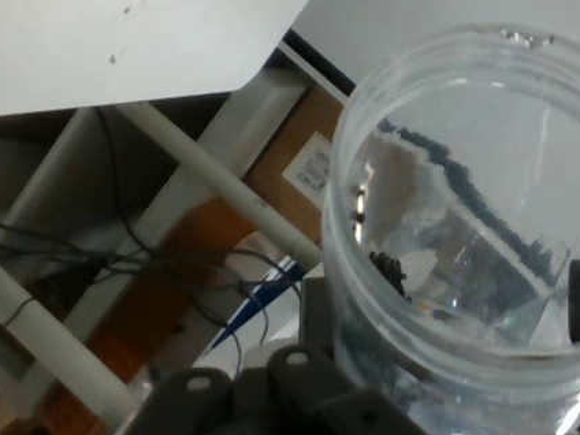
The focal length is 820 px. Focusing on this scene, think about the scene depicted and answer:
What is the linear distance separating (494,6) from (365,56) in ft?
0.645

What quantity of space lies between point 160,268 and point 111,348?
0.180 m

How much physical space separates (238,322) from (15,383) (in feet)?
1.623

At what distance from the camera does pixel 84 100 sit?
613 millimetres

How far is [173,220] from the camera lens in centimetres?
134.6

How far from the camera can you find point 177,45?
2.194ft

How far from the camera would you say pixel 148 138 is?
142.8 cm

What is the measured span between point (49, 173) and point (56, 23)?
0.948m

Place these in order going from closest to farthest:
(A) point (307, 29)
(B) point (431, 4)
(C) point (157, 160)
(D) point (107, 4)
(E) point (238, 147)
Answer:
1. (D) point (107, 4)
2. (B) point (431, 4)
3. (A) point (307, 29)
4. (E) point (238, 147)
5. (C) point (157, 160)

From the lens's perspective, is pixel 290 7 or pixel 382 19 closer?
pixel 290 7

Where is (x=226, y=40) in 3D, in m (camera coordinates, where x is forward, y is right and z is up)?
(0.736, -0.056, 0.157)

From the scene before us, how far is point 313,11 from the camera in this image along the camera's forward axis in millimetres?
1175

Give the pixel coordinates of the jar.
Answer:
(509, 235)

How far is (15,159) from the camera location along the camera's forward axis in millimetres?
1611

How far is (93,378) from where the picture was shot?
0.813m

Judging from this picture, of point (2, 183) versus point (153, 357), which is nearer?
point (153, 357)

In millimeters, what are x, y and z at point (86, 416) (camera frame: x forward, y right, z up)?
(1512, -362, -357)

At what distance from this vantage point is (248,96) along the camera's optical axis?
127.9cm
